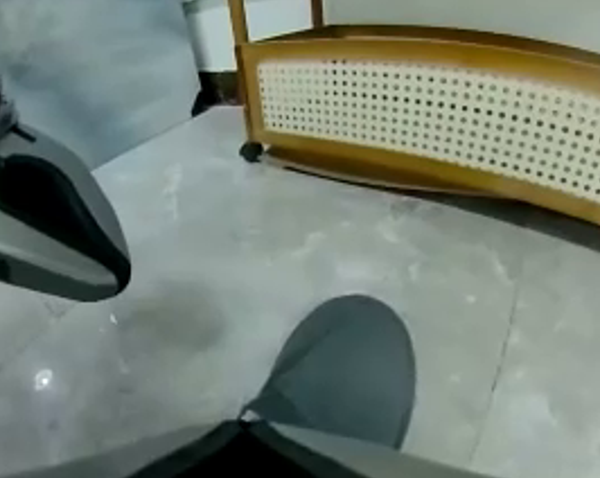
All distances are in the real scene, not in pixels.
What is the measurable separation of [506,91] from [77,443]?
513mm

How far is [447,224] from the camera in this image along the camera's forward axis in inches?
16.30

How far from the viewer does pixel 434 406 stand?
0.24 metres

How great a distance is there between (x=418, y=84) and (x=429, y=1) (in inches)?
12.36

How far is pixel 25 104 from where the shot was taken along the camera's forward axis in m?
0.49

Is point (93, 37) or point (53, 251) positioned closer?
point (53, 251)

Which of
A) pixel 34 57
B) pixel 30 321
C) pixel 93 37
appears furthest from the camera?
pixel 93 37

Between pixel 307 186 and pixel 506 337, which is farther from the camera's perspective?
pixel 307 186

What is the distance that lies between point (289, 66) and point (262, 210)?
0.20 metres

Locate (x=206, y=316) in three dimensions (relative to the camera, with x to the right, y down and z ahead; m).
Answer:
(-0.092, 0.078, 0.323)

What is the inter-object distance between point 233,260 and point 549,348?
332 mm

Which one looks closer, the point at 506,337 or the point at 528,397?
the point at 528,397

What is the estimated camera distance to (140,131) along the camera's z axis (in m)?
0.74

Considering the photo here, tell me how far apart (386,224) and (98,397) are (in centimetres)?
36.9

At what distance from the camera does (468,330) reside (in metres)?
0.29

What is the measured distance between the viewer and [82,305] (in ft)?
1.11

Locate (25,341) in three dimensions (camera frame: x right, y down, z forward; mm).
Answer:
(-306, 115, 298)

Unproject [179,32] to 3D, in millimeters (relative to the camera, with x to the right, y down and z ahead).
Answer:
(-285, -519, 741)

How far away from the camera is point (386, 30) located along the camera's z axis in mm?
587

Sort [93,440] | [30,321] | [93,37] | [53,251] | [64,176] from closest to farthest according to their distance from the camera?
[53,251] < [64,176] < [93,440] < [30,321] < [93,37]

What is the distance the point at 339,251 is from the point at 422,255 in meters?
0.09

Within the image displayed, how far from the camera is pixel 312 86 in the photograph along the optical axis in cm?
43.0

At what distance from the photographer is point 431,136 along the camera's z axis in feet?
1.26
